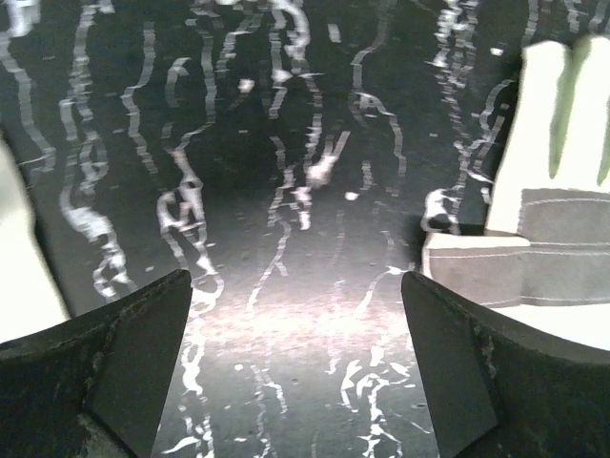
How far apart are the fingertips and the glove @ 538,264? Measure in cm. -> 19.4
